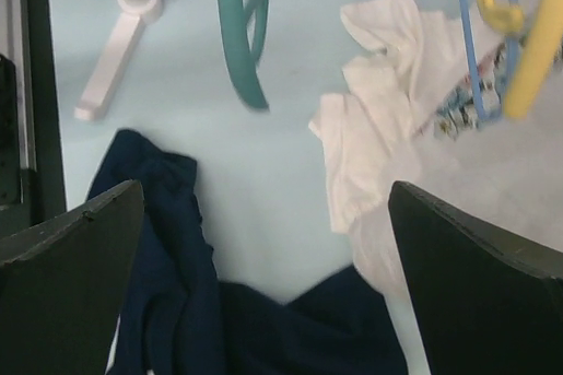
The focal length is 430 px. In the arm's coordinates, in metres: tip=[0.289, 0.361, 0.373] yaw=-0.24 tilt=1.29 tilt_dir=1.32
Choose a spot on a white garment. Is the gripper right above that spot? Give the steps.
White garment: pixel (399, 83)
Going straight down, the gripper lands at: (255, 281)
Error right in the image ~ 0.180 m
Error up in the image ~ 0.236 m
Image right, in the arm's axes = (cos(yaw), sin(yaw)) = (cos(-0.24), sin(-0.24)) = (0.971, -0.238)
Image up, in the arm's axes = (-sin(yaw), cos(yaw)) = (0.238, 0.971)
Move = error right * image right + error up * image up = 0.180 * (0.971, -0.238) + 0.236 * (0.238, 0.971) = (0.231, 0.186) m
Goal = tip + move = (0.289, 0.361) + (0.231, 0.186) = (0.520, 0.547) m
Distance to move = sqrt(0.231**2 + 0.186**2) = 0.297 m
Lined up (within 0.02 m)? 0.297 >= 0.02, so no
